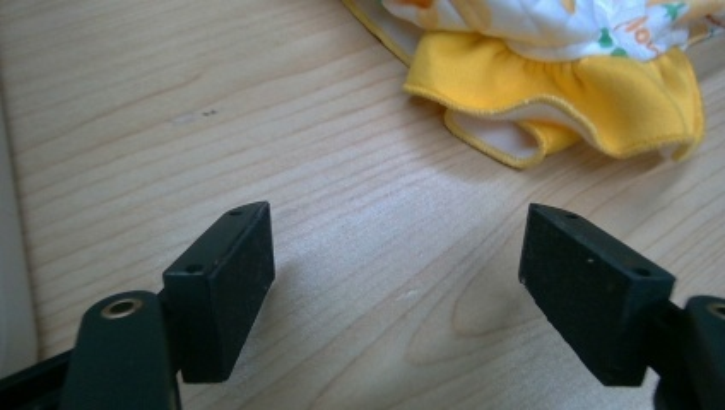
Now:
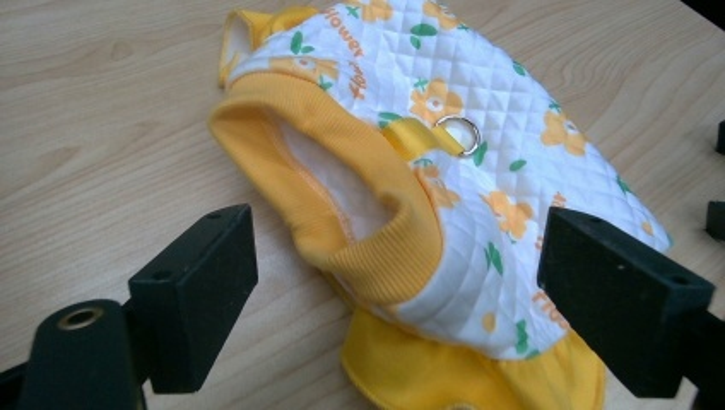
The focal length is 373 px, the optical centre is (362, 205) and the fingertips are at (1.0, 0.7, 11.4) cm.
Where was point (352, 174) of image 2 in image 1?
out of view
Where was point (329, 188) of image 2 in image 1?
out of view
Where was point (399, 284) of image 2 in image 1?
out of view
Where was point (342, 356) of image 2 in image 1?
[405, 84]
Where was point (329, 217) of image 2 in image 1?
out of view
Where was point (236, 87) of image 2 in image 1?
out of view
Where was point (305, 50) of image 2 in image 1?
out of view
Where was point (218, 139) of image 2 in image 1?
out of view
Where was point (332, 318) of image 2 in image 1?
[394, 74]
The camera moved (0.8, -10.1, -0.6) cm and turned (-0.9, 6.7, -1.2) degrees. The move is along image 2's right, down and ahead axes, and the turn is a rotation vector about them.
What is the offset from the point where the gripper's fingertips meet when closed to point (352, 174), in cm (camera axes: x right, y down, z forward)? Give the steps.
Match in image 1: out of view, so can't triangulate
Depth ≈ 13.7 cm
Right of the camera = (x − centre x) × depth ÷ focal length = (352 − 362) × 13.7 ÷ 373 = -0.4 cm
Down from the camera = (y − centre y) × depth ÷ focal length = (174 − 205) × 13.7 ÷ 373 = -1.1 cm
Offset = (right, down, depth) − fingertips = (-0.4, -1.1, 13.7) − (1.0, 0.7, 11.4) = (-1.4, -1.8, 2.3) cm
Would closing now pinch that exact spot? no
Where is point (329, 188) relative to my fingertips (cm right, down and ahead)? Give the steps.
Match in image 1: out of view, so can't triangulate
Depth ≈ 14.2 cm
Right of the camera = (x − centre x) × depth ÷ focal length = (329 − 362) × 14.2 ÷ 373 = -1.3 cm
Down from the camera = (y − centre y) × depth ÷ focal length = (188 − 205) × 14.2 ÷ 373 = -0.6 cm
Offset = (right, down, depth) − fingertips = (-1.3, -0.6, 14.2) − (1.0, 0.7, 11.4) = (-2.3, -1.3, 2.8) cm
Would closing now pinch that exact spot? no
